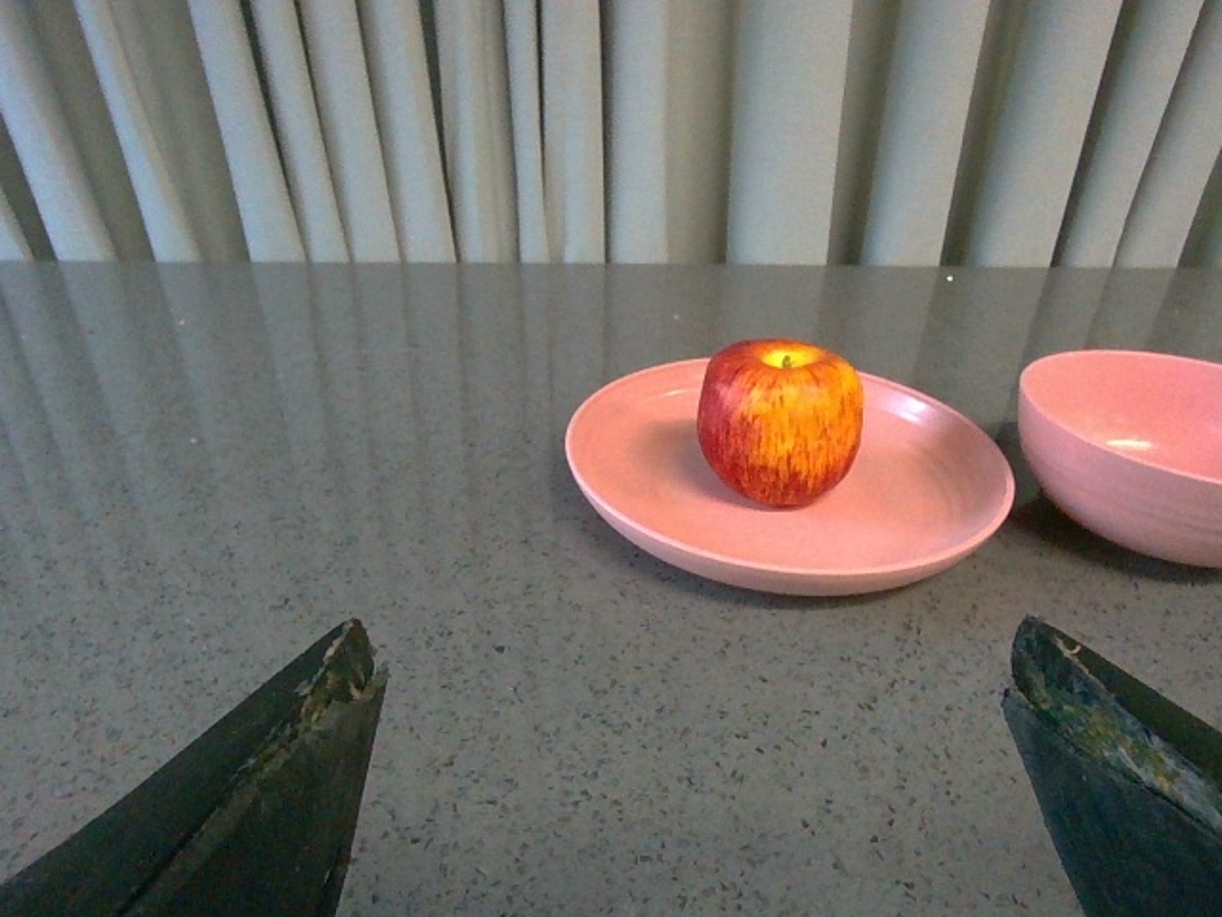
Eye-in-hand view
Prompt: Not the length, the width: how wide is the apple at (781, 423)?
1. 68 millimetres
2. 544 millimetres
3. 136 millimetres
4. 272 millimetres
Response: 1.

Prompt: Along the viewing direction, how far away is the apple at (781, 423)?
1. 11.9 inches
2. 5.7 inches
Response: 1.

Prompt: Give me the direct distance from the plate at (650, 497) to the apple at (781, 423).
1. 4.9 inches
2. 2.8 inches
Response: 2.

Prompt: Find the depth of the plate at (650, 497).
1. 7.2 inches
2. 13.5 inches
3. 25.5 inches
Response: 2.

